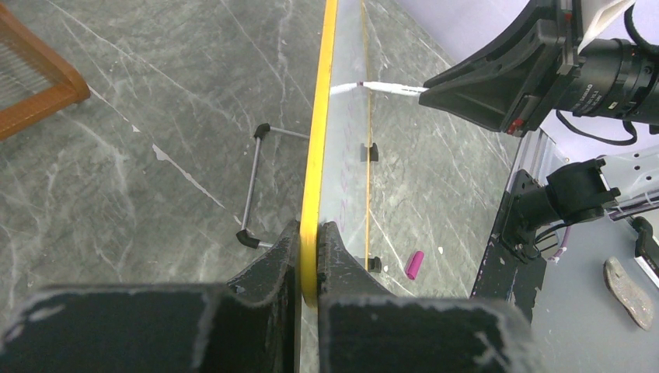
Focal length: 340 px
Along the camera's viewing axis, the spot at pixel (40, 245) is 27.4 centimeters out.
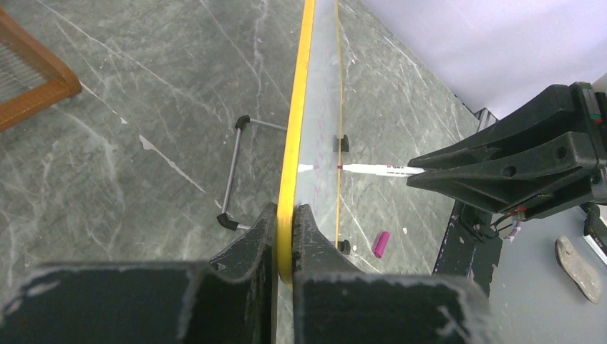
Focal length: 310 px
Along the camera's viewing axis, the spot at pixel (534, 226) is 66.2 centimeters out.
